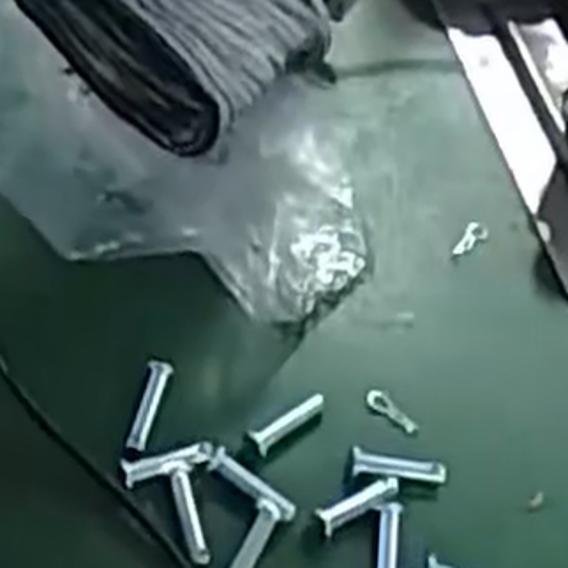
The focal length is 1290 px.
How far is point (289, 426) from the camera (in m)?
0.378
